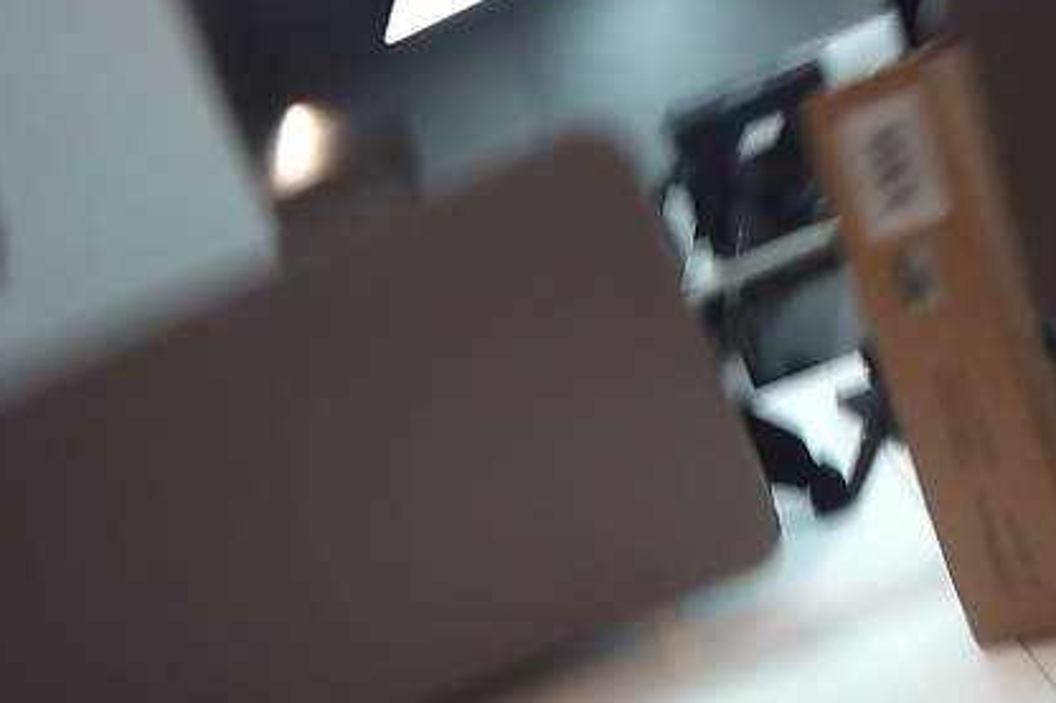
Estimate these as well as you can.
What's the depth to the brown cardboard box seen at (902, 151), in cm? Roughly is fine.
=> The brown cardboard box seen at (902, 151) sits about 55 cm away.
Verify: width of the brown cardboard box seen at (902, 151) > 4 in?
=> No
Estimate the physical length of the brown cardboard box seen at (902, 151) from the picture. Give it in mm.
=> It's about 293 mm long.
